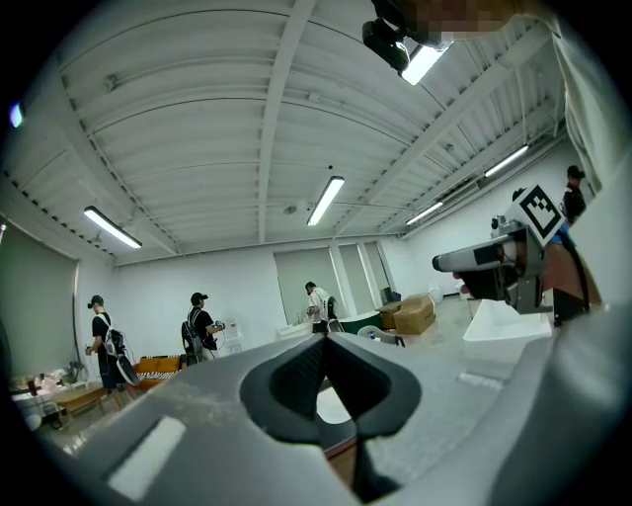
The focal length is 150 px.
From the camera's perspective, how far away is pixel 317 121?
1162 mm

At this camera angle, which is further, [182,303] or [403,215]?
[403,215]

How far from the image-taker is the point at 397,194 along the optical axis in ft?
9.068

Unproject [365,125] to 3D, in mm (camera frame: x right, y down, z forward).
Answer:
(512, -1402, 1267)

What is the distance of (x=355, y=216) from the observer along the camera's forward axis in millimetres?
2990

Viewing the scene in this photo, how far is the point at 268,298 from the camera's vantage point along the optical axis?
2987mm

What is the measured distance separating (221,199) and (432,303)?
4217mm

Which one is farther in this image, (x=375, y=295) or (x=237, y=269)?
(x=375, y=295)

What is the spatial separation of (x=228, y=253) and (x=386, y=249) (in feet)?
14.407

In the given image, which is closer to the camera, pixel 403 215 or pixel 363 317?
pixel 363 317

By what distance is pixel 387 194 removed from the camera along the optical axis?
2.711 meters

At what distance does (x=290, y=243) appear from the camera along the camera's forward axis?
11.701 feet

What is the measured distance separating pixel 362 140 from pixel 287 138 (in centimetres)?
87.6

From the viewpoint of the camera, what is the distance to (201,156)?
3.719 ft

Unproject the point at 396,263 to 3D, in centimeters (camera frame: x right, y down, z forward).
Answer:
(249.9, 27.6, 444.5)

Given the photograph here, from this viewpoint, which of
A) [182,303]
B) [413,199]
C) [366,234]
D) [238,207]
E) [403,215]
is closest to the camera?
[238,207]

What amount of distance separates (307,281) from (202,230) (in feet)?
8.021

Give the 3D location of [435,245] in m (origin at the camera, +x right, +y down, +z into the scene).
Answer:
(3.672, -0.287, 3.947)

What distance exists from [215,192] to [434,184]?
4.030m

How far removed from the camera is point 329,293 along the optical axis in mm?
3566

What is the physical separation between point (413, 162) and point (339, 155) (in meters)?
1.089

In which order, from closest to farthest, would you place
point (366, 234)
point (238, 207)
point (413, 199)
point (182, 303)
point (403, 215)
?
point (238, 207) → point (182, 303) → point (413, 199) → point (403, 215) → point (366, 234)

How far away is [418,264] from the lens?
179.42 inches
